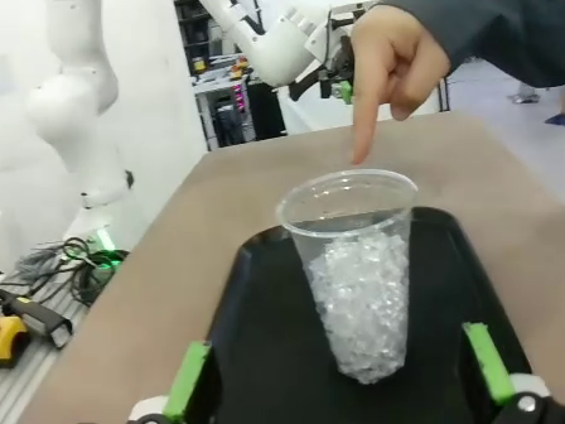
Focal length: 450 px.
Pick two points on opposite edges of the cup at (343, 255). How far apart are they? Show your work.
True span: about 14.7 cm
Edge pixels: (337, 364), (349, 170)
Span in the image = sqrt((349 - 337)^2 + (364 - 170)^2) = 194 px
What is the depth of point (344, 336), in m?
0.304
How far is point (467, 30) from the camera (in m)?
0.300
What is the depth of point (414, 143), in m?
0.802
